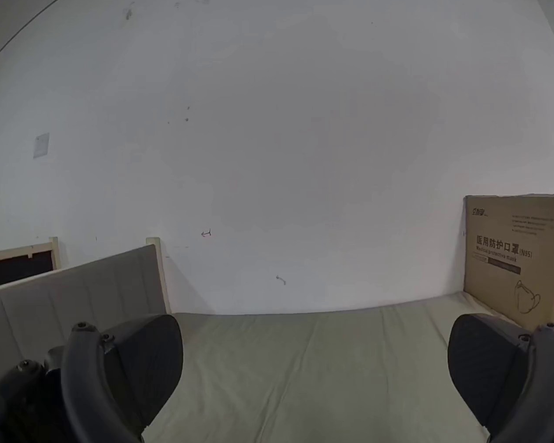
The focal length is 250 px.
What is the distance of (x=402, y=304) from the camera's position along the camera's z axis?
3.353ft

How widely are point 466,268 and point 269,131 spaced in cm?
117.8

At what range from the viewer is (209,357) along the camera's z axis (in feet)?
2.537

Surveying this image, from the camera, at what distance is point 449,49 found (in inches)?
35.36

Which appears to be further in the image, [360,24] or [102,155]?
[102,155]

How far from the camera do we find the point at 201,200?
1.119 metres

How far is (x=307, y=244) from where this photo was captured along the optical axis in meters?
1.081

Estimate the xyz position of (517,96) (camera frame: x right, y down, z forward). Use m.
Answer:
(1.402, -0.732, 0.858)

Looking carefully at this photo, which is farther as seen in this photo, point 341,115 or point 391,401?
point 341,115

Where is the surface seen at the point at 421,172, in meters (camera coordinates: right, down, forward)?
(0.658, -0.222, 0.996)

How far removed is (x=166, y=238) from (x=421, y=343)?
1165 mm

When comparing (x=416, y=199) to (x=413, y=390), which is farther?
(x=416, y=199)

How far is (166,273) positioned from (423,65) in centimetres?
166.4

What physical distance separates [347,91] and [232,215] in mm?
770

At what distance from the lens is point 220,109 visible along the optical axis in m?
1.074

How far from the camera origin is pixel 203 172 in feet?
3.631

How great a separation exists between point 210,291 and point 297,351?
539mm

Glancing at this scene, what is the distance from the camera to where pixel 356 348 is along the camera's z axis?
0.751m

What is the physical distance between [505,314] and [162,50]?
6.855 feet

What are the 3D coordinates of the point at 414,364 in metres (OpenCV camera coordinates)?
(0.390, 0.440, 0.591)

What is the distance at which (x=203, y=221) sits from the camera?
3.693 feet
